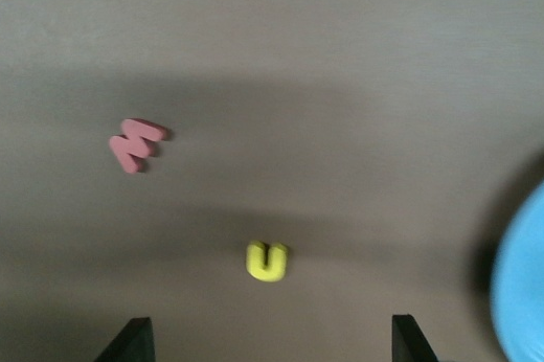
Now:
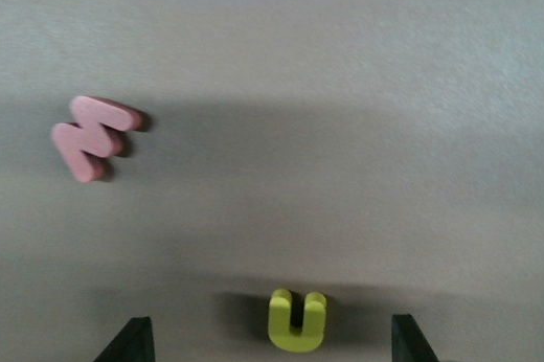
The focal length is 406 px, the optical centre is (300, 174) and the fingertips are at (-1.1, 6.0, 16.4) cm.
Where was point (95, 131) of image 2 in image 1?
[137, 141]
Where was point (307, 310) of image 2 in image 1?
[274, 255]
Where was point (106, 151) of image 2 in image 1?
[144, 153]
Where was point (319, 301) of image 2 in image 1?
[282, 250]
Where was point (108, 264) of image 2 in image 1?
[145, 227]
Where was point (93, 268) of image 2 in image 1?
[135, 230]
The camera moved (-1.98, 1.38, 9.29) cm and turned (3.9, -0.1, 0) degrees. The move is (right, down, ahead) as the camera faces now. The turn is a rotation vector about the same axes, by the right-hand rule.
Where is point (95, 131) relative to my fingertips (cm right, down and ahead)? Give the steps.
Match in image 1: (137, 141)
Lens distortion: small
With the camera's turn undone = (137, 141) rotated by (-3.9, 0.1, 0) degrees = (138, 169)
Disparity in x = 138 - 95 = 43 px
Pixels from centre = 138 - 300 = -162 px
Depth = (focal length × move right - pixels from centre × move ahead) / disparity = (406 × (-1.98) - (-162) × 9.29) / 43 = (-803.88 - (-1504.98)) / 43 = 701.1 / 43 = 16.3 cm
Right of the camera = (x - centre x) × depth / focal length = (95 - 300) × 16.3 / 406 = -8.2 cm
Down from the camera = (y - centre y) × depth / focal length = (131 - 174) × 16.3 / 406 = -1.7 cm
Offset = (right, down, depth) - fingertips = (-8.2, -1.7, 16.3) - (-1.1, 6.0, 16.4) = (-7.1, -7.7, -0.1) cm
Is that point where the fingertips would close? no
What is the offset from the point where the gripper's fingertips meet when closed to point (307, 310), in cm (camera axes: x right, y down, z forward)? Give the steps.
Match in image 1: (274, 255)
Lens distortion: small
With the camera's turn undone = (274, 255) rotated by (-3.9, 0.1, 0) degrees = (274, 284)
Disparity in x = 274 - 307 = -33 px
Pixels from centre = 274 - 300 = -26 px
Depth = (focal length × move right - pixels from centre × move ahead) / disparity = (406 × (-1.98) - (-26) × 9.29) / (-33) = (-803.88 - (-241.54)) / (-33) = -562.34 / (-33) = 17.0 cm
Right of the camera = (x - centre x) × depth / focal length = (307 - 300) × 17.0 / 406 = 0.3 cm
Down from the camera = (y - centre y) × depth / focal length = (310 - 174) × 17.0 / 406 = 5.7 cm
Offset = (right, down, depth) - fingertips = (0.3, 5.7, 17.0) - (-1.1, 6.0, 16.4) = (1.4, -0.3, 0.6) cm
Is that point where the fingertips would close? maybe
